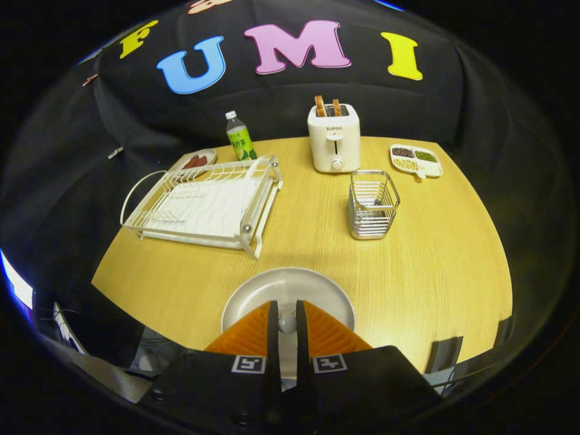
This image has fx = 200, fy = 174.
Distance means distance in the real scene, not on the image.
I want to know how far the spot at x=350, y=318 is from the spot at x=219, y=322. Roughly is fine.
21 centimeters
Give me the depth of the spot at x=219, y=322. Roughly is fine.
27 centimeters
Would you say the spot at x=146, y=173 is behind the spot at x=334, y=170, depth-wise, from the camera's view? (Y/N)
Y
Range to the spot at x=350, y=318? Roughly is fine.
22 centimeters
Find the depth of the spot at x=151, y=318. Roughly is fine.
29 centimeters
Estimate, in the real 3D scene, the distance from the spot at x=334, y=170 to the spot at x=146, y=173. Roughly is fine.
99 centimeters
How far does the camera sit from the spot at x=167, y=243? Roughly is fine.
44 centimeters
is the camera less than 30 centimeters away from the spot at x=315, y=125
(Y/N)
N
